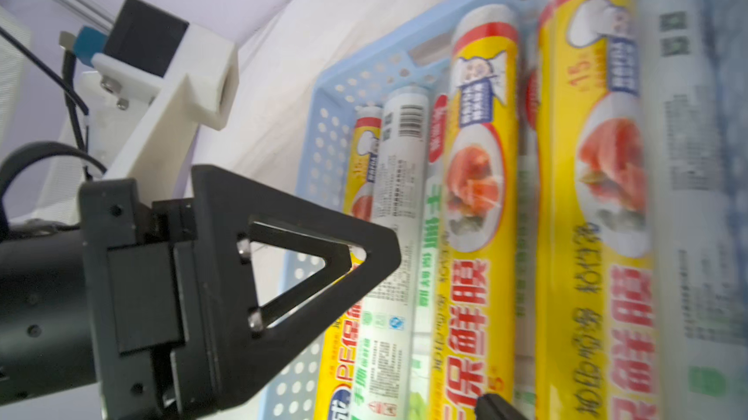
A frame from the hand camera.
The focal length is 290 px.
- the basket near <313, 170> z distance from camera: 0.27 metres
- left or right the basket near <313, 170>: left
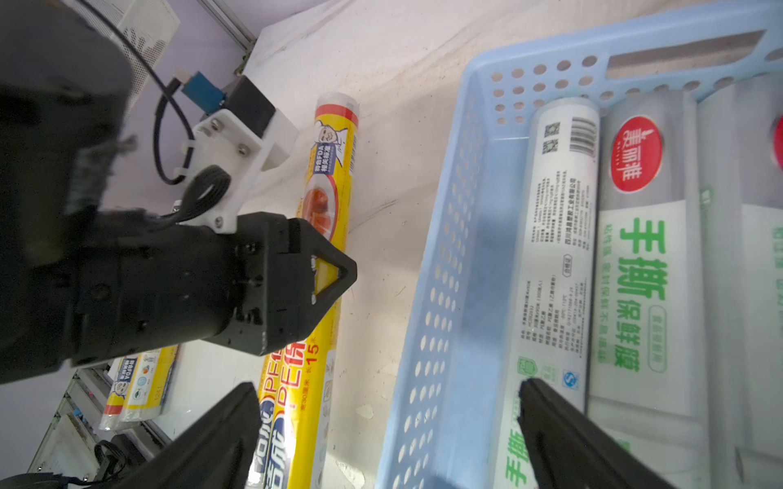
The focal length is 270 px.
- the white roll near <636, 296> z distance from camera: 0.15 metres
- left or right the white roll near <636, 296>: right
